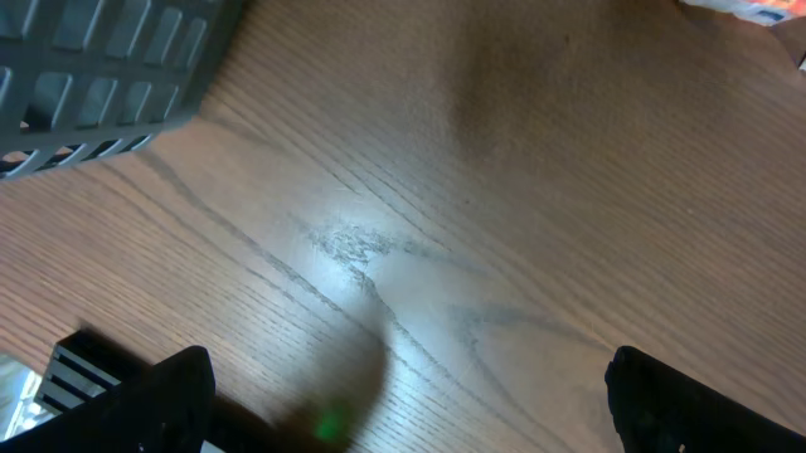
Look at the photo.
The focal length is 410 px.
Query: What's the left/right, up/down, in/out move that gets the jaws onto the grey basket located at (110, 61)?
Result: 11 cm to the left, 6 cm up and 10 cm forward, relative to the hand.
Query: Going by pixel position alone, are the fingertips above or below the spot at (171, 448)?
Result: In the shot, the fingertips are above the spot at (171, 448).
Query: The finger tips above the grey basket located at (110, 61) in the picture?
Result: No.
